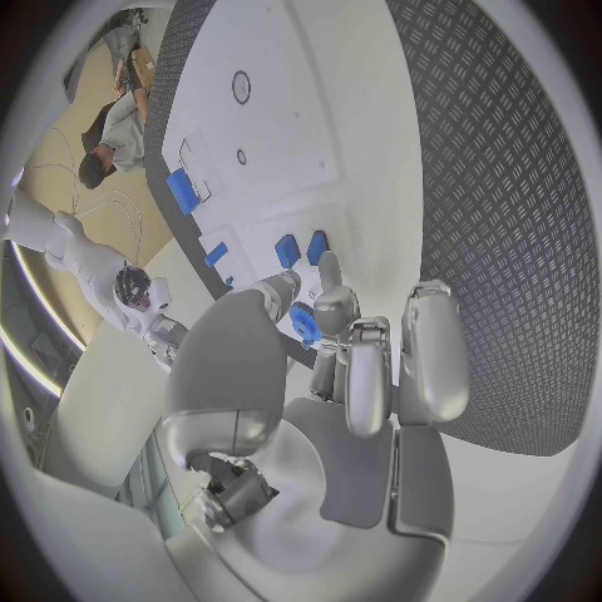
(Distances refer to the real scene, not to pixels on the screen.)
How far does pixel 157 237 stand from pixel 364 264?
1648mm

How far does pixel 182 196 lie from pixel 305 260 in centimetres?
22.1

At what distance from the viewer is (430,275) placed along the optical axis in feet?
0.356

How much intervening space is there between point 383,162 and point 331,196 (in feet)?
0.138

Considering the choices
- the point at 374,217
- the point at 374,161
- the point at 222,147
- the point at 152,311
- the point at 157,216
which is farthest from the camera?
the point at 157,216

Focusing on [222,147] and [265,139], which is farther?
[222,147]

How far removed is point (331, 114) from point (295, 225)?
3.13 inches

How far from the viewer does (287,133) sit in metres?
0.096

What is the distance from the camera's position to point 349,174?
97mm

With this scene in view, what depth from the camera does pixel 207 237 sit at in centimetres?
27.7

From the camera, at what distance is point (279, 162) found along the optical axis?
0.115 metres

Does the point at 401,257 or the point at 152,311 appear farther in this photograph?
the point at 152,311

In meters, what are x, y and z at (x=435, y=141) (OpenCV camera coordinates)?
(0.072, -0.071, 0.061)

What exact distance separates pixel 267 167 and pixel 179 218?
1.347ft

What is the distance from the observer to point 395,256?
115 millimetres

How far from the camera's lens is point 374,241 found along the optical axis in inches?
4.65

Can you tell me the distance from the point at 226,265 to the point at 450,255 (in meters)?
0.319

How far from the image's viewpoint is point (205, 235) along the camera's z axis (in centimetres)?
28.8

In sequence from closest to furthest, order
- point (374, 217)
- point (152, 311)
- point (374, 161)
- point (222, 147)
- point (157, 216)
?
point (374, 161)
point (374, 217)
point (222, 147)
point (152, 311)
point (157, 216)

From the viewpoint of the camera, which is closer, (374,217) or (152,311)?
(374,217)

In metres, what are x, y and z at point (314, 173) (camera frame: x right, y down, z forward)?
(0.007, -0.072, 0.106)

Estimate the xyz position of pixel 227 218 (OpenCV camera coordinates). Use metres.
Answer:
(-0.109, -0.095, 0.217)

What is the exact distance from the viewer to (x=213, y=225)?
0.255m
